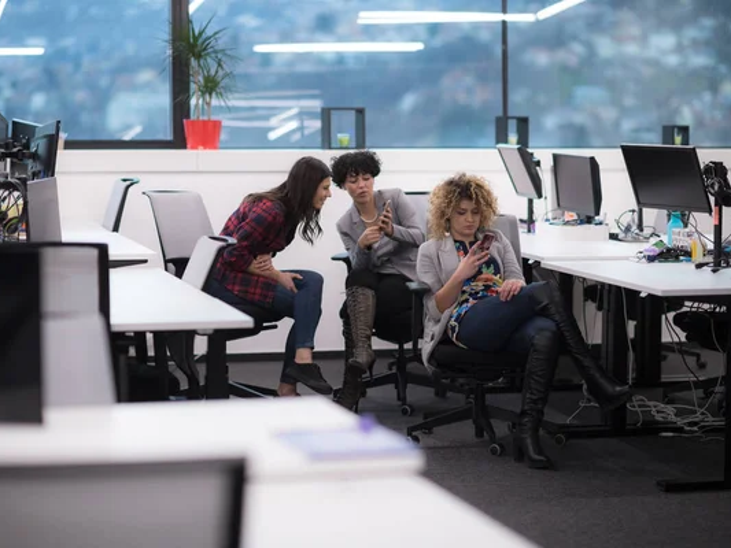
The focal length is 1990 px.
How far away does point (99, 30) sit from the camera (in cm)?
1174

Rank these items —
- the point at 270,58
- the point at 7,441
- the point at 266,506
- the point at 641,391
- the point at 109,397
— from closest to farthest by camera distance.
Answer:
the point at 266,506 < the point at 7,441 < the point at 109,397 < the point at 641,391 < the point at 270,58

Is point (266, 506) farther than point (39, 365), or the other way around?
point (39, 365)

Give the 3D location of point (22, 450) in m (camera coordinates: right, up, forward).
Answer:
(-0.54, -0.28, 3.15)

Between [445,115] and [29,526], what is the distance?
10657 millimetres

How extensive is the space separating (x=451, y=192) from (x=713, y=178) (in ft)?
3.73

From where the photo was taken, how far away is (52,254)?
197 inches

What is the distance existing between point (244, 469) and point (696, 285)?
530 centimetres

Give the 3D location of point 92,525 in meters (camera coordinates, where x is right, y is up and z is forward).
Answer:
(-0.25, -0.23, 1.81)

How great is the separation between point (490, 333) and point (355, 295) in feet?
5.41

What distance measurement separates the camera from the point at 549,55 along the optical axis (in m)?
12.5

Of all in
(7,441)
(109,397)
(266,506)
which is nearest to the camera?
(266,506)

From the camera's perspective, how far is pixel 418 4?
12.2 metres

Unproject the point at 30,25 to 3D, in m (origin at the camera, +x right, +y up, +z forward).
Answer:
(-1.96, 1.46, 11.64)

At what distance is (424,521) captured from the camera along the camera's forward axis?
2.54 meters

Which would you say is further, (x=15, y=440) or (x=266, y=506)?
(x=15, y=440)

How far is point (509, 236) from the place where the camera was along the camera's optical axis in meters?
8.51

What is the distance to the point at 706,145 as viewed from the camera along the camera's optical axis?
12794 mm

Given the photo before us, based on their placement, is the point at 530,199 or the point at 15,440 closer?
the point at 15,440

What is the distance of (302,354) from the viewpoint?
8483mm

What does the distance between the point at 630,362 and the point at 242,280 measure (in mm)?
2592

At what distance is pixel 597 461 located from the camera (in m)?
7.61

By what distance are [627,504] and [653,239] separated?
10.8 ft
